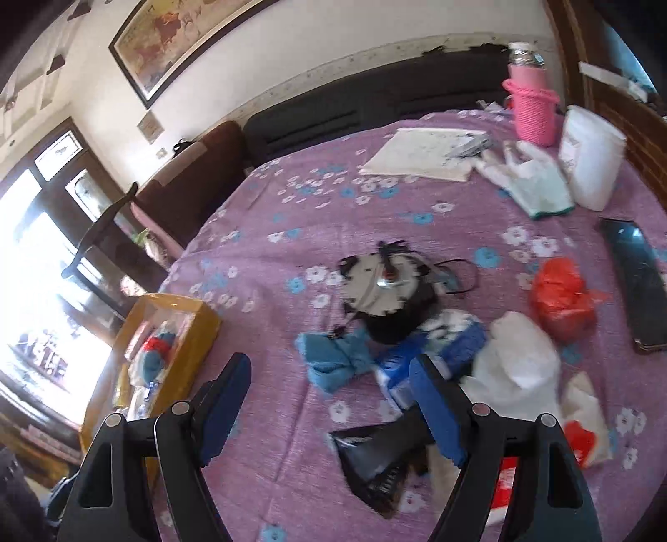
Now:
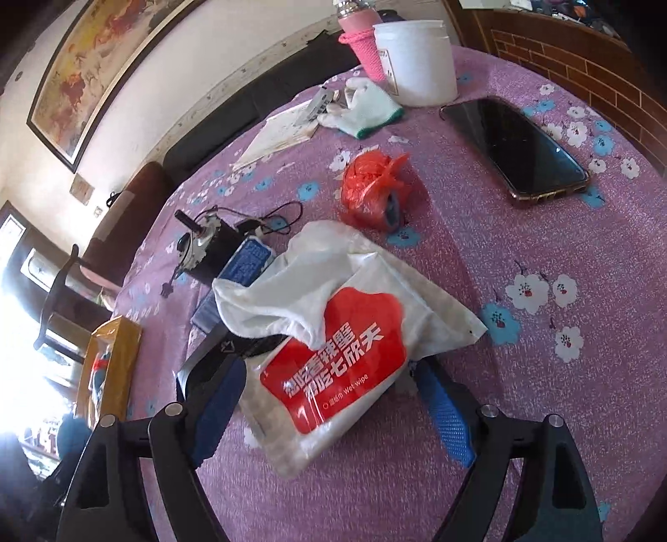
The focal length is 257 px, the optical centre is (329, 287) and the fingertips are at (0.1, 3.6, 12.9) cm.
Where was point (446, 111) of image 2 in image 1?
[602, 224]
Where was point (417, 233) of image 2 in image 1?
[580, 352]
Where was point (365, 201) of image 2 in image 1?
[566, 319]
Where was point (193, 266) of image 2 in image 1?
[377, 313]
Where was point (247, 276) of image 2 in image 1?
[464, 361]
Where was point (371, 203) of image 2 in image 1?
[569, 323]
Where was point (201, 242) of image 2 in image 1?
[386, 284]
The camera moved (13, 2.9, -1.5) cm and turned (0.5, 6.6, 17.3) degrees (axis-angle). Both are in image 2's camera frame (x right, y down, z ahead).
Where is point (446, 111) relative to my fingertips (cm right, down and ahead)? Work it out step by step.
In image 1: (602, 224)
Lens distortion: too large to triangulate
Estimated depth ≈ 19.7 cm
Right of the camera ≈ 12.0 cm
Down from the camera ≈ -18.2 cm
From the fingertips = (right, down, depth) − fingertips = (12.0, -18.2, 19.7) − (0.1, 3.6, 12.9) = (11.9, -21.8, 6.8) cm
Would the fingertips close on that exact spot? no
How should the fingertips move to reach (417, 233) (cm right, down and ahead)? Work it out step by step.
In image 1: (580, 352)
Lens distortion: too large to triangulate
Estimated depth ≈ 15.8 cm
Right of the camera ≈ 5.8 cm
Down from the camera ≈ -3.5 cm
From the fingertips = (right, down, depth) − fingertips = (5.8, -3.5, 15.8) − (0.1, 3.6, 12.9) = (5.7, -7.1, 2.9) cm
Would the fingertips close on that exact spot? no
